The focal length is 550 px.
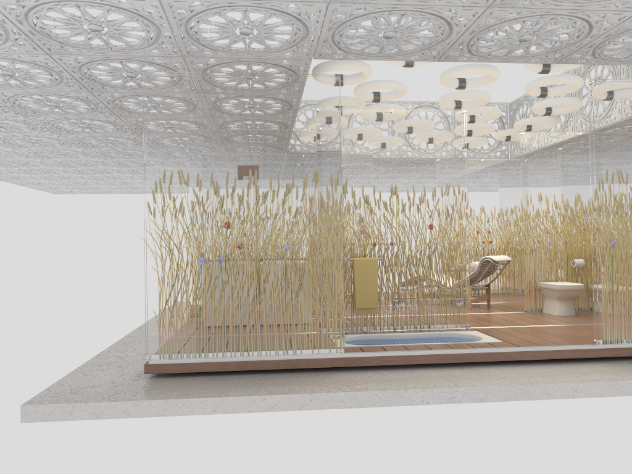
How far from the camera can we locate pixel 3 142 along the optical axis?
9.08m

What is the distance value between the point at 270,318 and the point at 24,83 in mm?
3718

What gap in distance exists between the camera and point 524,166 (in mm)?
7900

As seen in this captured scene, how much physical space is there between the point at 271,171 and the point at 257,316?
1.33m

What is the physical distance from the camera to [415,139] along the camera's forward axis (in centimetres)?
646

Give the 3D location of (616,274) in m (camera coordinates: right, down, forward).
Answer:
(2.94, 0.37, 5.36)

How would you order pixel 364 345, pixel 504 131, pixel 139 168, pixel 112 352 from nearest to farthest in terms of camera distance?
pixel 364 345 < pixel 112 352 < pixel 504 131 < pixel 139 168

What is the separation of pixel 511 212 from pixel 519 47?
19.5ft

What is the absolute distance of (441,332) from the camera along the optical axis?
6.20 meters

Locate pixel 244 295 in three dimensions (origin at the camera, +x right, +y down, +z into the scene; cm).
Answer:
(-66, 53, 500)

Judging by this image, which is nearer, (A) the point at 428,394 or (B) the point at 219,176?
(A) the point at 428,394

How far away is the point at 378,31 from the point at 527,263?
15.2 ft

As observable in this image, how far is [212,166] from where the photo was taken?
4.99 meters

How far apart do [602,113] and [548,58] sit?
763 mm

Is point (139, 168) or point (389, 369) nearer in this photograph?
point (389, 369)

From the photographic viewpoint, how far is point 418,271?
6441 millimetres

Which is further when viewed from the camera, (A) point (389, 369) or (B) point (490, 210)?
(B) point (490, 210)

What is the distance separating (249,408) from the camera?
170 inches

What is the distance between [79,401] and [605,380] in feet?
14.1

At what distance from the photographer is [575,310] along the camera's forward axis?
26.1ft

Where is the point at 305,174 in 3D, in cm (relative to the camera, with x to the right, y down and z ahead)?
(-10, -58, 507)

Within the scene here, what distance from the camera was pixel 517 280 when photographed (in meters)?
10.5

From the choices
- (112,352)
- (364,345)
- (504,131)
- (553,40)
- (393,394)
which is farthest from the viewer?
(504,131)
